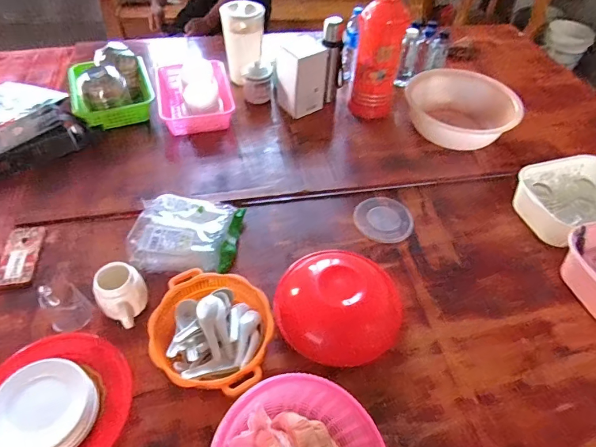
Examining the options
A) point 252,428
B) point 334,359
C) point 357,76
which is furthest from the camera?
point 357,76

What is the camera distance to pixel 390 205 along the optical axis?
100.6cm

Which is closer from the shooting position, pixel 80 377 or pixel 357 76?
pixel 80 377

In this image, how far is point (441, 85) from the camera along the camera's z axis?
1.265 meters

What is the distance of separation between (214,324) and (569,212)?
2.730 feet

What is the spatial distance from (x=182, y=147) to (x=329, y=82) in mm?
491

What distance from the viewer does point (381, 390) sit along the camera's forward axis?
2.408 feet

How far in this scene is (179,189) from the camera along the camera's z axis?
104.8 cm

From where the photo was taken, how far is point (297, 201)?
1.070m

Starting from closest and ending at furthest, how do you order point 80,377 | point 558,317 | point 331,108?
point 80,377 < point 558,317 < point 331,108

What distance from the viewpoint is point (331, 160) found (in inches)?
45.85

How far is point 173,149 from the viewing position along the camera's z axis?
112.9cm

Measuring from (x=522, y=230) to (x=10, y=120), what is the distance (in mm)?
1364

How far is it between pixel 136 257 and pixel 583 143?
1336mm

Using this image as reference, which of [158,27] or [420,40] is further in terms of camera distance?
[158,27]

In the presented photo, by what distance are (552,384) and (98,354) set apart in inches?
33.47

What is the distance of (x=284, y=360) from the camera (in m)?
0.766

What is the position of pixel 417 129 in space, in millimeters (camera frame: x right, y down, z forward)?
(351, -276, 1195)

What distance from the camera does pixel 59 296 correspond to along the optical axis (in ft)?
2.752

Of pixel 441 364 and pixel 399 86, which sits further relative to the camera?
pixel 399 86

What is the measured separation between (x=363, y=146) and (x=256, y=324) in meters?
0.643

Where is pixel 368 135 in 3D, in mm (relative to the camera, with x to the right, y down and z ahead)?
(211, -264, 1216)

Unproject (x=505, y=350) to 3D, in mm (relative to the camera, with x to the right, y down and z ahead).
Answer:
(414, 253, 811)
